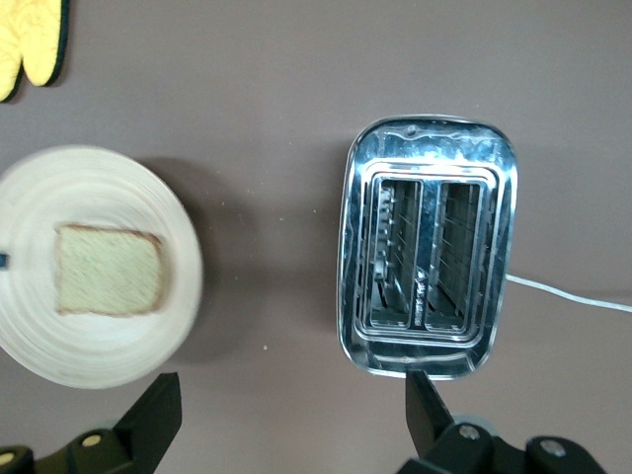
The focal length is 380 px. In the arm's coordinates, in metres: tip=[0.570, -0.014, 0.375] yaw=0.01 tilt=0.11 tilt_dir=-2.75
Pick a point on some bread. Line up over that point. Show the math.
Bread: pixel (111, 269)
Spot straight below the gripper: (335, 238)
Gap right in the picture ≈ -0.289 m
Gap up in the picture ≈ -0.028 m
Picture right, in the arm's axes = (cos(yaw), sin(yaw)) = (cos(0.01), sin(0.01)) = (1.000, 0.010)
Picture up, in the arm's axes = (-sin(yaw), cos(yaw)) = (-0.010, 1.000)
Move = gap right · picture right + gap up · picture up = -0.289 · (1.000, 0.010) + (-0.028) · (-0.010, 1.000) = (-0.289, -0.031) m
Goal = tip + move = (0.570, -0.014) + (-0.289, -0.031) = (0.281, -0.045) m
Length of the move = √((-0.289)² + (-0.031)²) = 0.291 m
Lined up already (within 0.02 m)? 0.291 ≥ 0.02, so no
